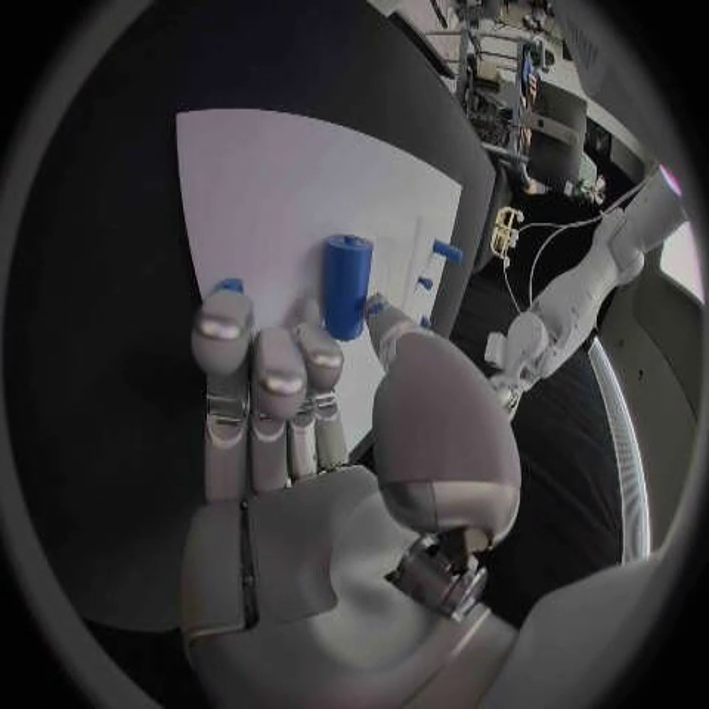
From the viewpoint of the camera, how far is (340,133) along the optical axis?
3.84 inches

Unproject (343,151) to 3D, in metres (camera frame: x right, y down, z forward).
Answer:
(-0.003, -0.107, 0.106)

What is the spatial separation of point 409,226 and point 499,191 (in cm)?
144.5

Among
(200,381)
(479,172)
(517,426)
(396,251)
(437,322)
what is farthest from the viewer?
(517,426)

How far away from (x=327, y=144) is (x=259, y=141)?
0.044 meters

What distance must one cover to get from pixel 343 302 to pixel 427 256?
7.36 inches

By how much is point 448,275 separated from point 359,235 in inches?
13.23

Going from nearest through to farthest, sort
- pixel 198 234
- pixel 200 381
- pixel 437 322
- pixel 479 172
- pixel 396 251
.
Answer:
pixel 198 234
pixel 200 381
pixel 396 251
pixel 479 172
pixel 437 322

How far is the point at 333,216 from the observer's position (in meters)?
0.125

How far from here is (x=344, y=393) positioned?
0.233 m

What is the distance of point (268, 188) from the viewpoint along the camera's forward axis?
0.285 ft

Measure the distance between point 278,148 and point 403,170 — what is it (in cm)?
12.6

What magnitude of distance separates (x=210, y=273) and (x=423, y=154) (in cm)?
22.1

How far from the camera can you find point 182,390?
0.331ft

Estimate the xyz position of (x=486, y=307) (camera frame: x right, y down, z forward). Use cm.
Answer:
(159.6, -42.5, 195.4)

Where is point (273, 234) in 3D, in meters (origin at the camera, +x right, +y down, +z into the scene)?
(-0.043, -0.055, 0.102)

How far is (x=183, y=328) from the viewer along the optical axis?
0.292 feet

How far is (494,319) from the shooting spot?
1.808 m

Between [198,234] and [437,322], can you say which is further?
[437,322]

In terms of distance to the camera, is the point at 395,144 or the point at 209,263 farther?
the point at 395,144

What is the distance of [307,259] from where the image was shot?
12.8cm

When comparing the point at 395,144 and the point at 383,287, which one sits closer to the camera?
the point at 395,144

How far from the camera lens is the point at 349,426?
28.9 cm
